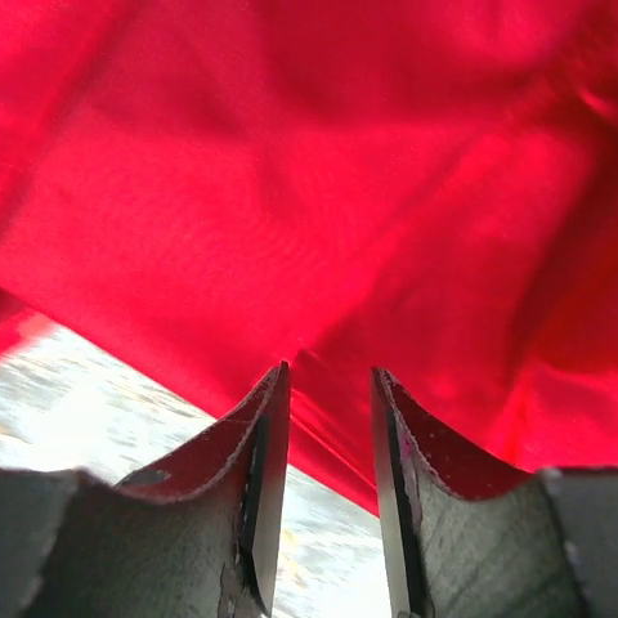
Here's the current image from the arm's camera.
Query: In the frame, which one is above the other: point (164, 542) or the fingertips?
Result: The fingertips.
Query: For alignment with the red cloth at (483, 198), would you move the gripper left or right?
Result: Right.
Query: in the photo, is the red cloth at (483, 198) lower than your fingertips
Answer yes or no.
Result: No.
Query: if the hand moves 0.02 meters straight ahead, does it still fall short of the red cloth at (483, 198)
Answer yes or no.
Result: Yes.
